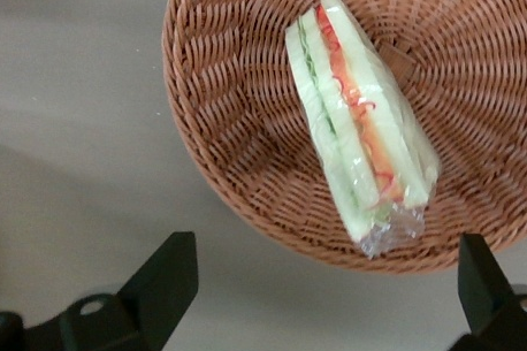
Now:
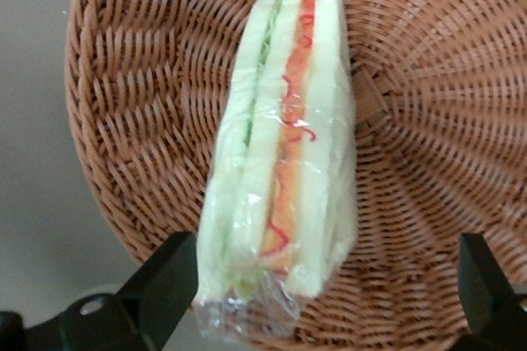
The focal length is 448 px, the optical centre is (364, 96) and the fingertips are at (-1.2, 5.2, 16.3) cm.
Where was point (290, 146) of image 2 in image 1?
[362, 119]
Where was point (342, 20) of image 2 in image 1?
[352, 18]
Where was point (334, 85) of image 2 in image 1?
[369, 64]
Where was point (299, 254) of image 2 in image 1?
[403, 180]
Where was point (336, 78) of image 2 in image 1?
[368, 59]
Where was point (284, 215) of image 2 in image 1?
[381, 162]
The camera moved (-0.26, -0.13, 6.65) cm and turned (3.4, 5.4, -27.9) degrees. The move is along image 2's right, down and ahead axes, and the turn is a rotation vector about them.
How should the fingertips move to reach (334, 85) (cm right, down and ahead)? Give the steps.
Same point in image 1: (369, 64)
Lens distortion: small
With the camera's turn undone = (369, 64) rotated by (-3.4, -5.4, 27.9) degrees = (336, 86)
Disparity in x = 336 − 334 = 2 px, too small to triangulate
Depth by eye ≈ 19.7 cm
Right of the camera = (x − centre x) × depth ÷ focal length = (334 − 364) × 19.7 ÷ 448 = -1.3 cm
Down from the camera = (y − centre y) × depth ÷ focal length = (85 − 96) × 19.7 ÷ 448 = -0.5 cm
Offset = (right, down, depth) − fingertips = (-1.3, -0.5, 19.7) − (-1.2, 5.2, 16.3) = (-0.1, -5.7, 3.4) cm
Would the fingertips close on that exact spot? no
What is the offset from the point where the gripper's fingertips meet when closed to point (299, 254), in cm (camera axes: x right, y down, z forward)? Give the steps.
Same point in image 1: (403, 180)
Lens distortion: small
With the camera's turn undone = (403, 180) rotated by (-3.4, -5.4, 27.9) degrees = (312, 205)
Disparity in y = 205 − 254 = -49 px
Pixels from centre = 205 − 96 = 109 px
Depth = (focal length × move down − pixels from centre × move ahead) ÷ disparity = (448 × (-0.13) − 109 × 6.65) ÷ (-49) = (-58.24 − 724.85) ÷ (-49) = -783.09 ÷ (-49) = 16.0 cm
Right of the camera = (x − centre x) × depth ÷ focal length = (299 − 364) × 16.0 ÷ 448 = -2.3 cm
Down from the camera = (y − centre y) × depth ÷ focal length = (254 − 96) × 16.0 ÷ 448 = 5.6 cm
Offset = (right, down, depth) − fingertips = (-2.3, 5.6, 16.0) − (-1.2, 5.2, 16.3) = (-1.1, 0.4, -0.3) cm
Would the fingertips close on that exact spot? yes
